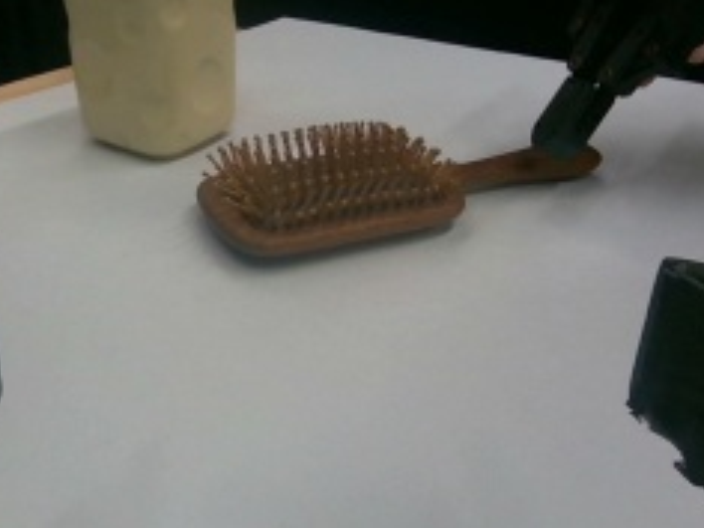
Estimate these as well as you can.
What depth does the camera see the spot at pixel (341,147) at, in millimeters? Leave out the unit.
344
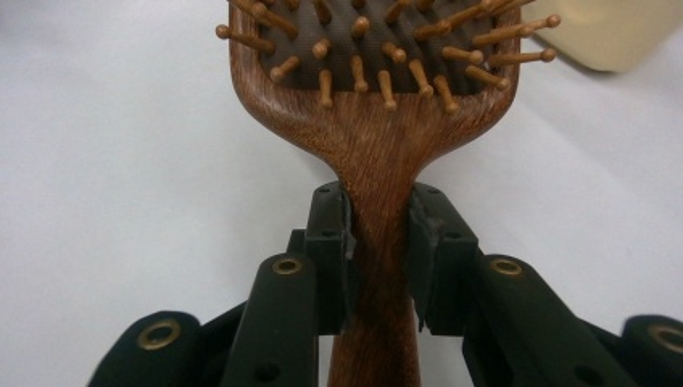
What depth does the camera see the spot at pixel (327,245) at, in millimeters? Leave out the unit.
70
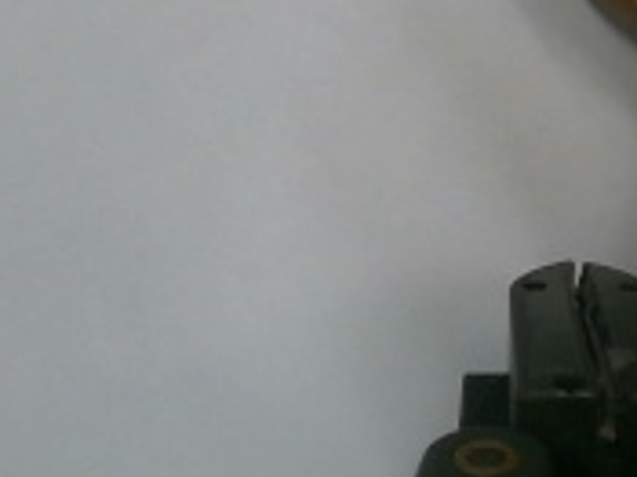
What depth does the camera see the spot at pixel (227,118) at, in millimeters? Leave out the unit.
134
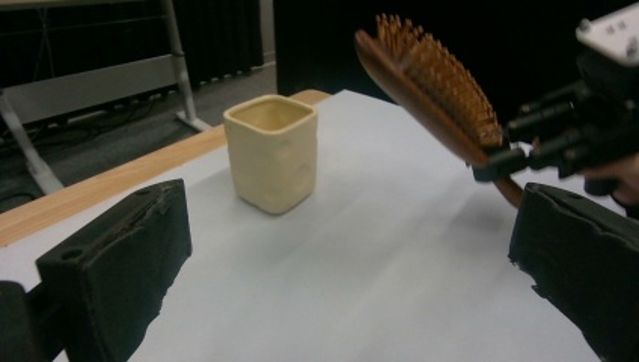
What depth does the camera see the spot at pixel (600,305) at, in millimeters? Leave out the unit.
66
